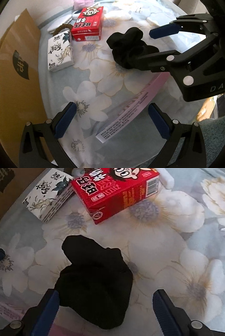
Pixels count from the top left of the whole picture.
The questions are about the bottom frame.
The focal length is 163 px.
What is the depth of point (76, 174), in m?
0.19
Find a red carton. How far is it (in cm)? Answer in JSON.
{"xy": [115, 187], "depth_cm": 14.8}
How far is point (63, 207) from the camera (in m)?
0.19
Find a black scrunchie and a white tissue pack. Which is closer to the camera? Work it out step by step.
Black scrunchie: pixel (97, 281), depth: about 12.5 cm
White tissue pack: pixel (49, 197), depth: about 17.7 cm
Compare the depths: 12.5 < 17.7
Closer: black scrunchie
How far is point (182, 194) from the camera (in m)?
0.16
